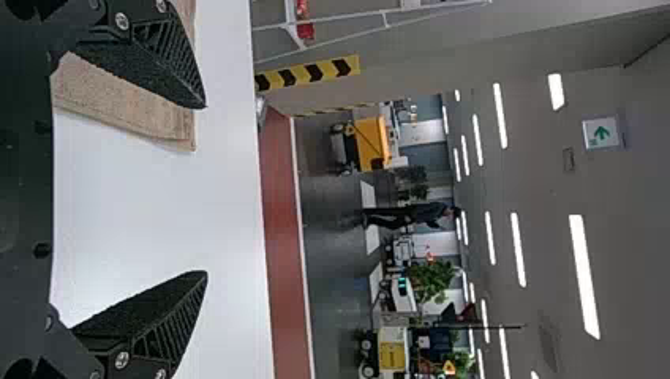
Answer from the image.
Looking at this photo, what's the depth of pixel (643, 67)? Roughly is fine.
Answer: Approximately 236 centimetres
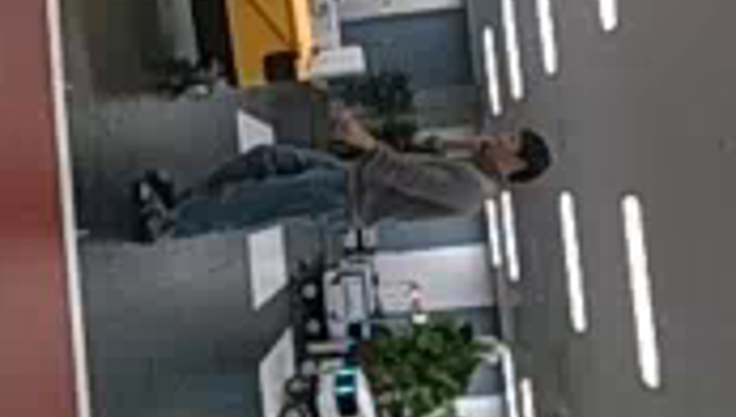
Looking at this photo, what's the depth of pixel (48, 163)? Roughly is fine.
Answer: Approximately 303 centimetres
